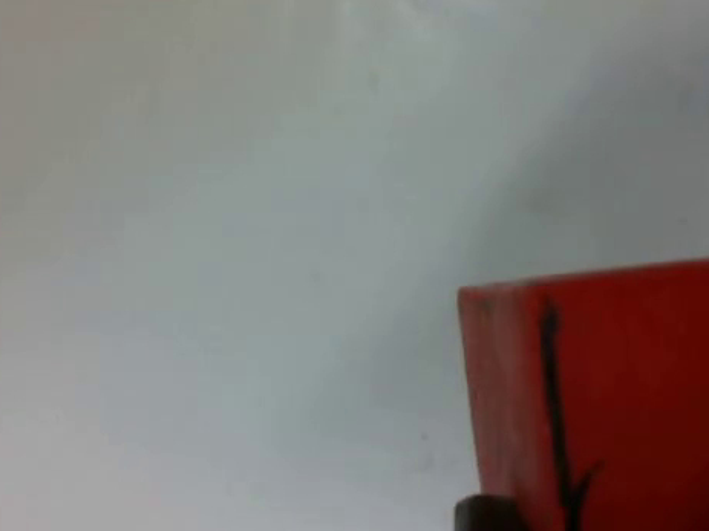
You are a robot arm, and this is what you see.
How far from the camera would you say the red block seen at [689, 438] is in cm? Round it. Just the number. 9
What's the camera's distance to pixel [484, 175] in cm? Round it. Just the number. 24
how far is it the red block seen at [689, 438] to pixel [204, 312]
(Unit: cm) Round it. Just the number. 16
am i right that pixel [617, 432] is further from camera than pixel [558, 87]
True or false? false
